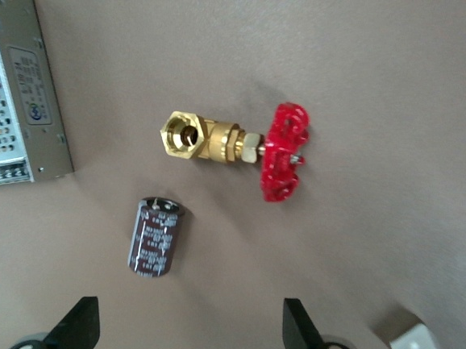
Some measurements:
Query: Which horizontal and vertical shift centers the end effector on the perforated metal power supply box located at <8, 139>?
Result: Left: 11.8 cm and up: 9.6 cm.
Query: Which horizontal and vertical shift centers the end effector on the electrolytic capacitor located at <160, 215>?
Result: Left: 2.0 cm and up: 4.8 cm.
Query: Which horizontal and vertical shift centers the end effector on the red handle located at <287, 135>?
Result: Right: 4.7 cm and up: 9.3 cm.
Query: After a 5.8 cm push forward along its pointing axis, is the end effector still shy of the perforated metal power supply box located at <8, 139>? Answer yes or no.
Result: No.
